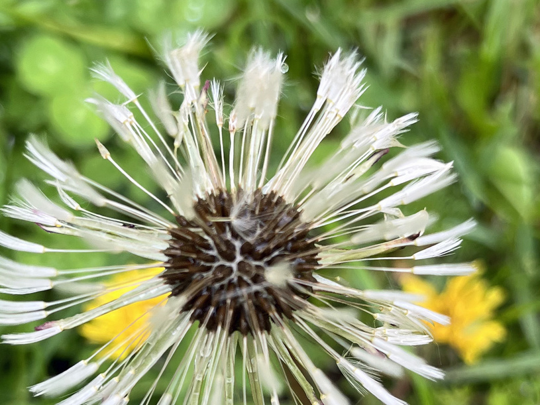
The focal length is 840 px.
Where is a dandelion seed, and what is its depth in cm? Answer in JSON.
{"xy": [231, 278], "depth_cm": 8.1}
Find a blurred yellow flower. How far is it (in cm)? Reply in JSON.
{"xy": [463, 313], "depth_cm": 12.0}
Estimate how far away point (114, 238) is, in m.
0.082
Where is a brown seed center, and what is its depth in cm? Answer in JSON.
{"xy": [240, 261], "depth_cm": 8.2}
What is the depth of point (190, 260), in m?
0.082
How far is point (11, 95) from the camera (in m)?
0.119
